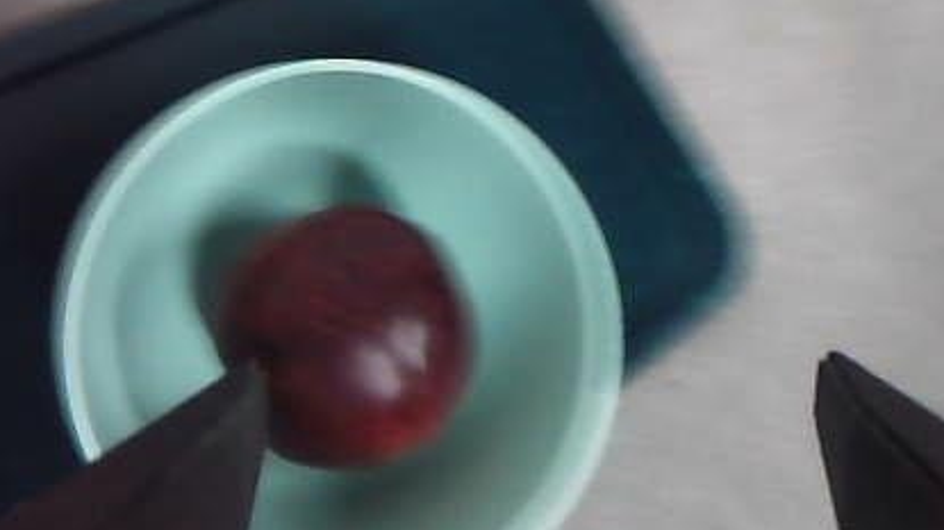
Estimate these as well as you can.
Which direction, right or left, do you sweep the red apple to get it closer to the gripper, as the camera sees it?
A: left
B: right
B
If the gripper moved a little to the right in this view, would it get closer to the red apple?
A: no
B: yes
A
